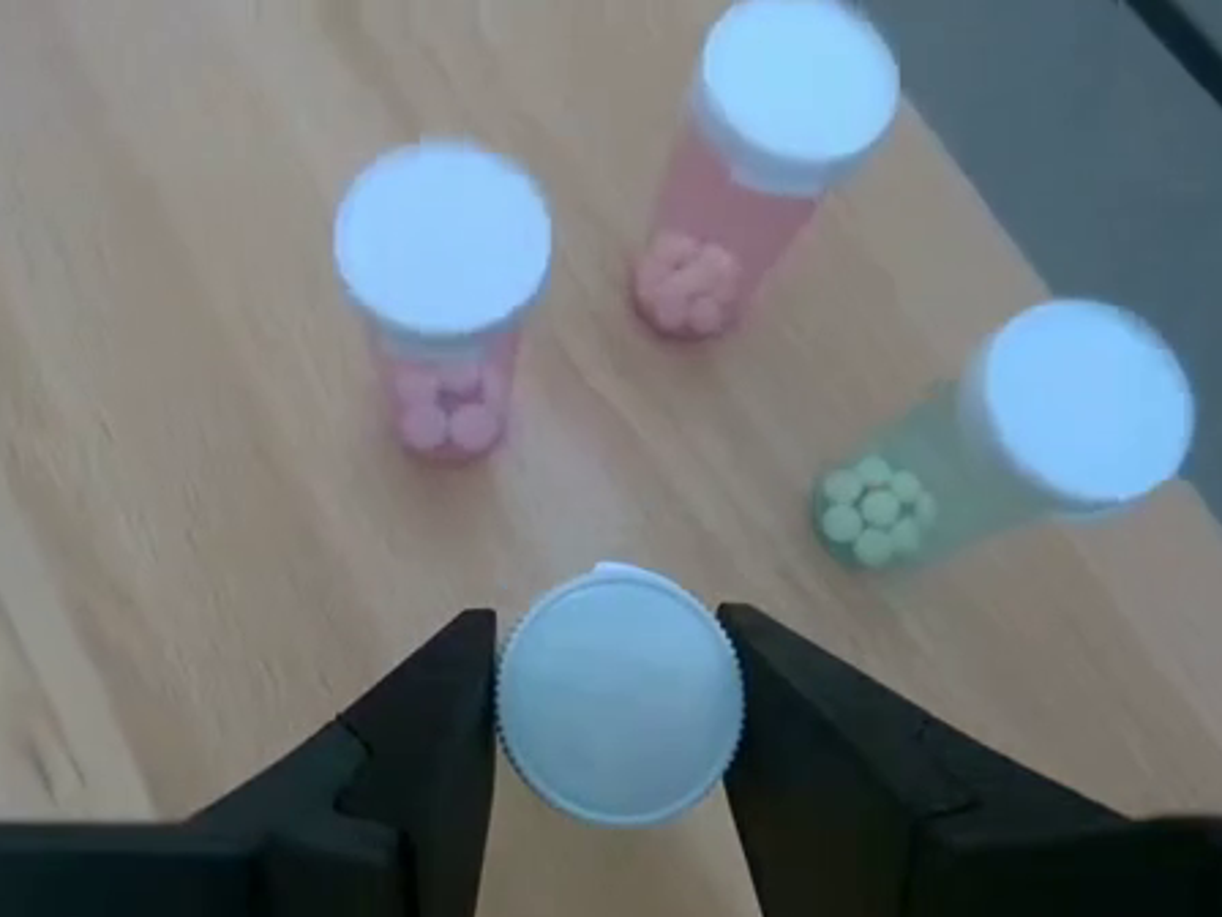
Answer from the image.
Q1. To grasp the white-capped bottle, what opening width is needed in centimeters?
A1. 2.5 centimetres

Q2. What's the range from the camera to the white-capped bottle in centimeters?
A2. 8.6 centimetres

